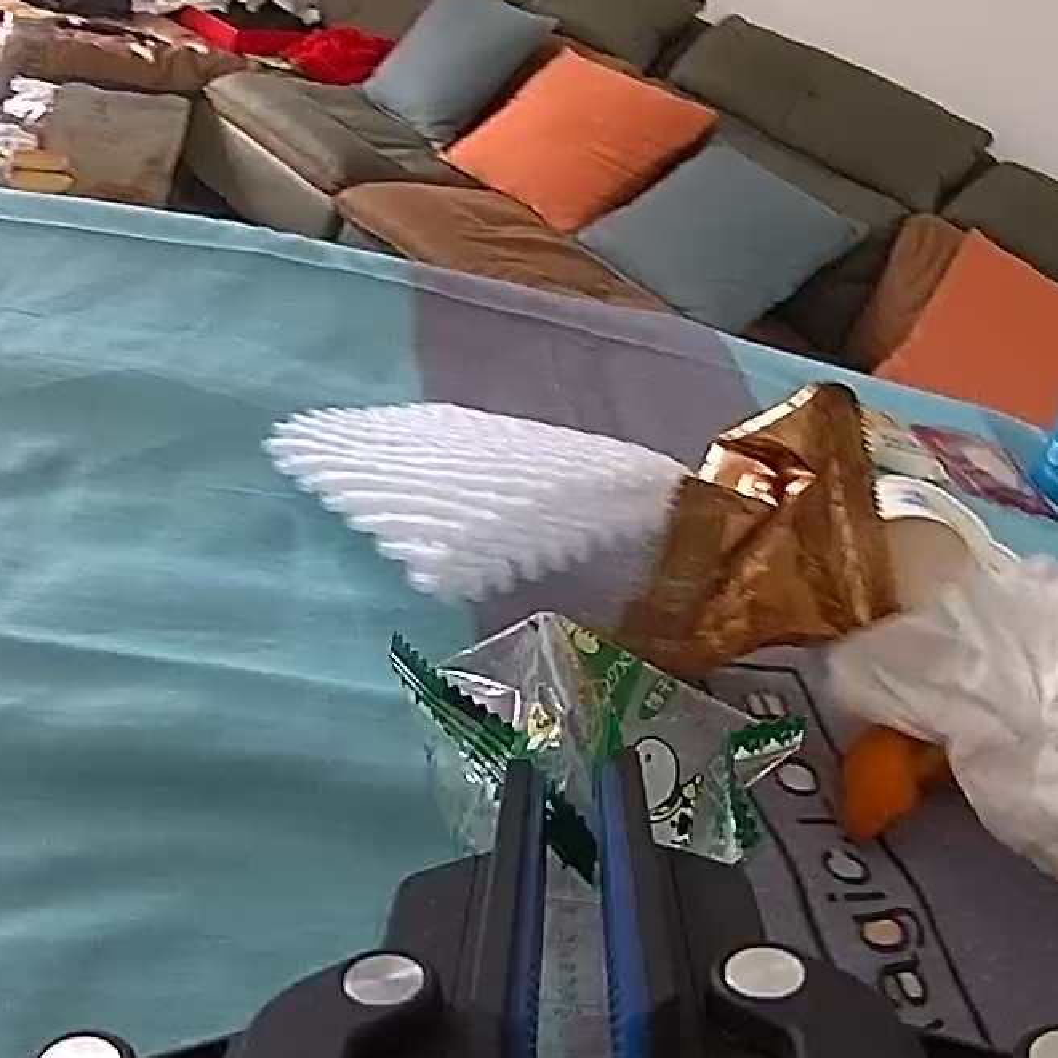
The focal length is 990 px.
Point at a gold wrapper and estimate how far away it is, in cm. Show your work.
Pixel: (770, 551)
Opposite edges: (715, 442), (773, 644)
Size in the image = √((773 − 715)² + (644 − 442)²) = 210 px
True size ≈ 5.2 cm
Distance from the camera = focal length × true size / size in the image = 990 × 5.2 / 210 = 24.5 cm
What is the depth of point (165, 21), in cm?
216.3
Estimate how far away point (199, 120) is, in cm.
197.0
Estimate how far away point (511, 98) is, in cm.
195.3
